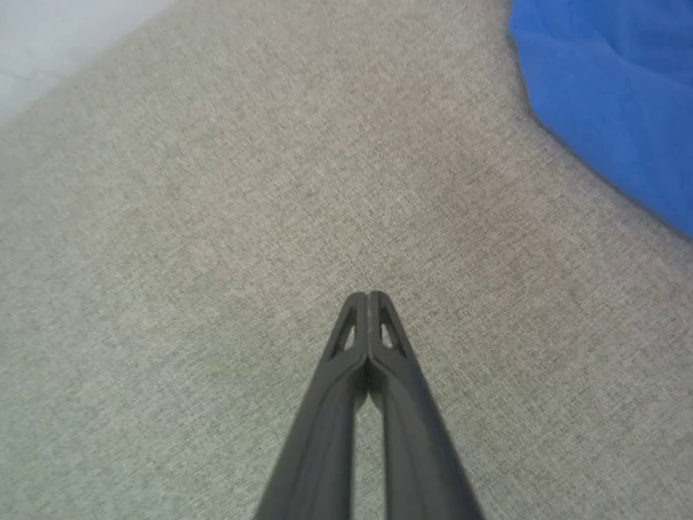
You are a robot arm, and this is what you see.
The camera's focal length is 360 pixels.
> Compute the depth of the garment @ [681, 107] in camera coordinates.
10.7 centimeters
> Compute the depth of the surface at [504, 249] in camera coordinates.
13.9 centimeters
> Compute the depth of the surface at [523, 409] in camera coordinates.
12.9 centimeters
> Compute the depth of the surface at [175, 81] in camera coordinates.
20.4 centimeters
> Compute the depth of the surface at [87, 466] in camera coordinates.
16.5 centimeters
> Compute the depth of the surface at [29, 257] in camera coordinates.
19.9 centimeters
